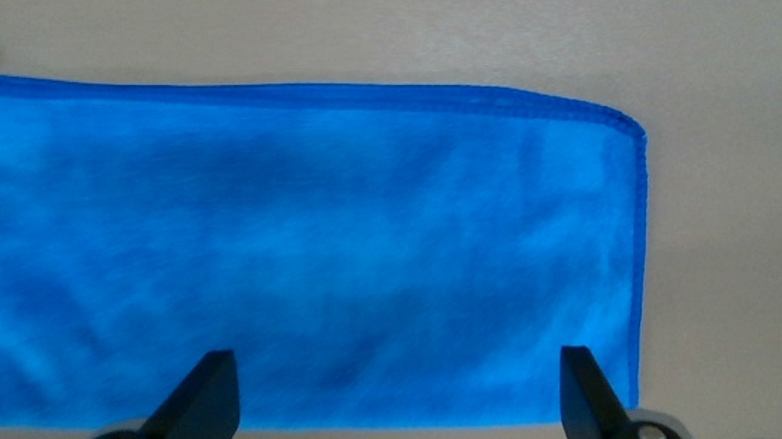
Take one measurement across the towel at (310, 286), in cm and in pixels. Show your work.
Real size ≈ 15.0 cm
Endpoints: (310, 428), (312, 84)
Size in the image = sqrt((312 - 310)^2 + (428 - 84)^2) = 344 px
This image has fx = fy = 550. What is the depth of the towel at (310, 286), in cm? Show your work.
Depth = focal length * real size / size in the image = 550 * 15.0 / 344 = 24.0 cm
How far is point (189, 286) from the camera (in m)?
0.231
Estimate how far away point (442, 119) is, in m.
0.231
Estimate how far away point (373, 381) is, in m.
0.240
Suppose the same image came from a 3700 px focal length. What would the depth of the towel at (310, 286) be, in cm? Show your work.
Depth = focal length * real size / size in the image = 3700 * 15.0 / 344 = 161.3 cm
